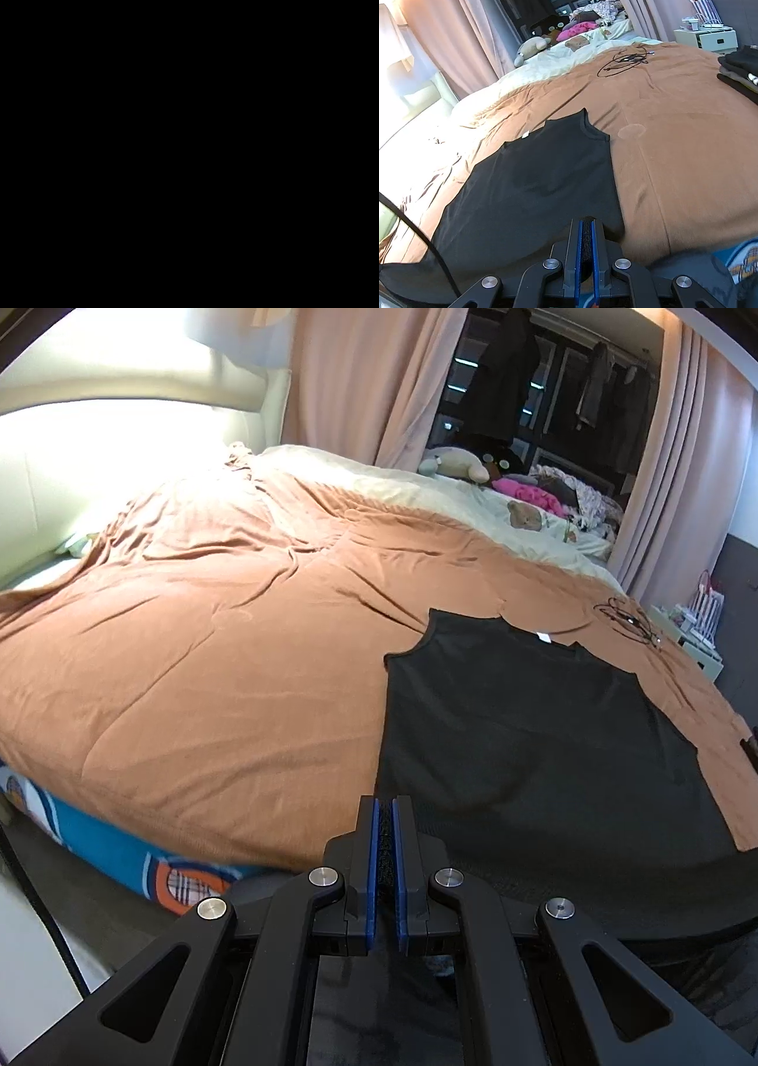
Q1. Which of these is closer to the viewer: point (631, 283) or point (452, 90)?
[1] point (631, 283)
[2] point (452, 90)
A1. [1]

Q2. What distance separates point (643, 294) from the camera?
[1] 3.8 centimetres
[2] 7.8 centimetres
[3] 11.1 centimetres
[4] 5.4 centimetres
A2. [4]

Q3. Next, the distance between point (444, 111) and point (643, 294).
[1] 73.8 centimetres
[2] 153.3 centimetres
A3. [2]

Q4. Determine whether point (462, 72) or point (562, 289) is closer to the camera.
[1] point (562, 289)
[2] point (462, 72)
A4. [1]

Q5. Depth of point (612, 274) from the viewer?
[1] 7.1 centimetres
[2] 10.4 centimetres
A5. [1]

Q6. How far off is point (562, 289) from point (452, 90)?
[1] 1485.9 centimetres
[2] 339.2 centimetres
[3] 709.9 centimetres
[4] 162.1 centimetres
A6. [4]

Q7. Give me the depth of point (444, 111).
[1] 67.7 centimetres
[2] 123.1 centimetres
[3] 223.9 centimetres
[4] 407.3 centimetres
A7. [2]

